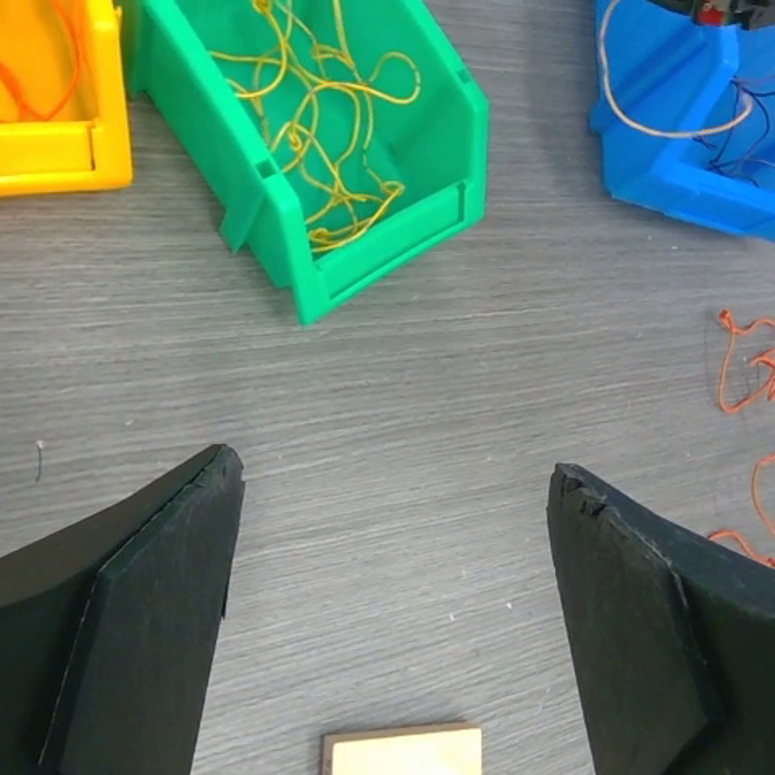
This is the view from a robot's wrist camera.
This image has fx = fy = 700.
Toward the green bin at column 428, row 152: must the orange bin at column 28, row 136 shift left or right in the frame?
right
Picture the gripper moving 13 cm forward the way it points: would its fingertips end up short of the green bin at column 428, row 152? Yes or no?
yes
